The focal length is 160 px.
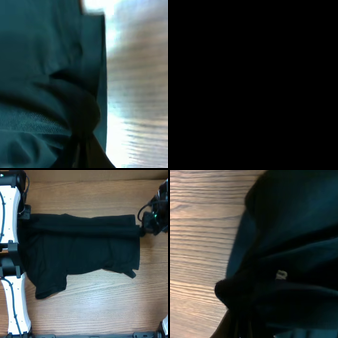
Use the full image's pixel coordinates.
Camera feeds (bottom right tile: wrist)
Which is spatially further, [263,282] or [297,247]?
[263,282]

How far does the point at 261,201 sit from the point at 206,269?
4.97 inches

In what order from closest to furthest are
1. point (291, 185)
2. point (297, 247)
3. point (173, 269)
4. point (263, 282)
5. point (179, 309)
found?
1. point (291, 185)
2. point (297, 247)
3. point (263, 282)
4. point (173, 269)
5. point (179, 309)

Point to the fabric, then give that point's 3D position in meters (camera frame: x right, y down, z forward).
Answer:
[317, 240], at (0.066, -0.014, 0.166)

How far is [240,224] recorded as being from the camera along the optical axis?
18.1 centimetres

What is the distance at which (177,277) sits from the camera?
0.801 ft

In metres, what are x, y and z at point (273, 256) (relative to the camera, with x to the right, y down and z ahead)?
(0.021, 0.002, 0.180)

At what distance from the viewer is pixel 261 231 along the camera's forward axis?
16.7 centimetres

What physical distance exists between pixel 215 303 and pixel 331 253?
0.186 m

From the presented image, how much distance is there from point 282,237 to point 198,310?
0.203 meters

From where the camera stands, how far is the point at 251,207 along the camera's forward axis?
0.545 ft

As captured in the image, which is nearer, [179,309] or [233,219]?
[233,219]

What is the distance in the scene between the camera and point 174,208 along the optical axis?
0.191 meters

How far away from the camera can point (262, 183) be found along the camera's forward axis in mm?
153

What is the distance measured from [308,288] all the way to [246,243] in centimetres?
9.1

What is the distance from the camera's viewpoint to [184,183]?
17.4cm

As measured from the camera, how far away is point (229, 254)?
0.203 meters

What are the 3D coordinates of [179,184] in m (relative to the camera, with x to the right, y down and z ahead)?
(-0.087, -0.080, 0.175)
